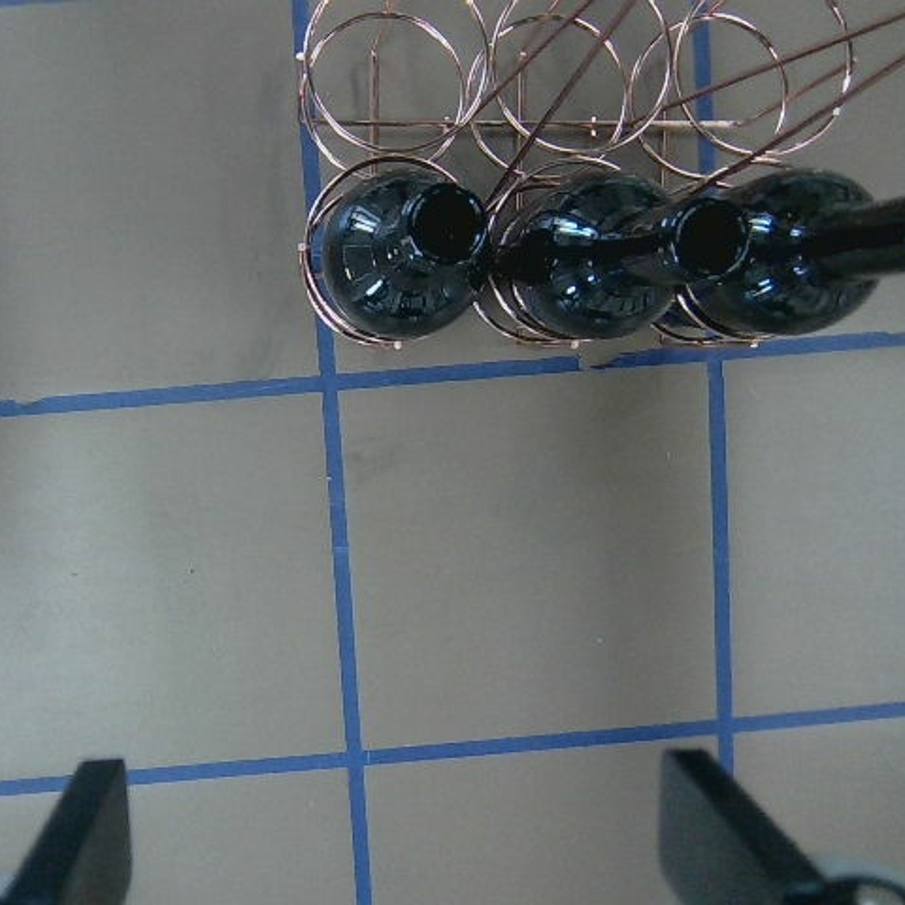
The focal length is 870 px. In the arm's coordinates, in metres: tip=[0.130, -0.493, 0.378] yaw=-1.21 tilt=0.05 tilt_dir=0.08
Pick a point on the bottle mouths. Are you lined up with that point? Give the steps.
Bottle mouths: at (442, 225)
Spot straight below the gripper: (335, 522)
Gap right in the picture ≈ 0.038 m
Gap up in the picture ≈ 0.137 m
Picture right, in the arm's axes = (cos(yaw), sin(yaw)) = (cos(-1.21), sin(-1.21)) = (0.353, -0.936)
Picture up, in the arm's axes = (-sin(yaw), cos(yaw)) = (0.936, 0.353)
Move = gap right · picture right + gap up · picture up = 0.038 · (0.353, -0.936) + 0.137 · (0.936, 0.353) = (0.142, 0.013) m
Goal = tip + move = (0.130, -0.493) + (0.142, 0.013) = (0.272, -0.480) m
Distance to move = √(0.142² + 0.013²) = 0.143 m
Lined up (within 0.02 m)? 0.143 ≥ 0.02, so no
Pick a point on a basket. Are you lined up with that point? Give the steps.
Basket: at (376, 78)
Spot straight below the gripper: (335, 522)
Gap right in the picture ≈ 0.028 m
Gap up in the picture ≈ 0.263 m
Picture right, in the arm's axes = (cos(yaw), sin(yaw)) = (cos(-1.21), sin(-1.21)) = (0.353, -0.936)
Picture up, in the arm's axes = (-sin(yaw), cos(yaw)) = (0.936, 0.353)
Move = gap right · picture right + gap up · picture up = 0.028 · (0.353, -0.936) + 0.263 · (0.936, 0.353) = (0.256, 0.067) m
Goal = tip + move = (0.130, -0.493) + (0.256, 0.067) = (0.386, -0.426) m
Distance to move = √(0.256² + 0.067²) = 0.265 m
Lined up (within 0.02 m)? 0.265 ≥ 0.02, so no
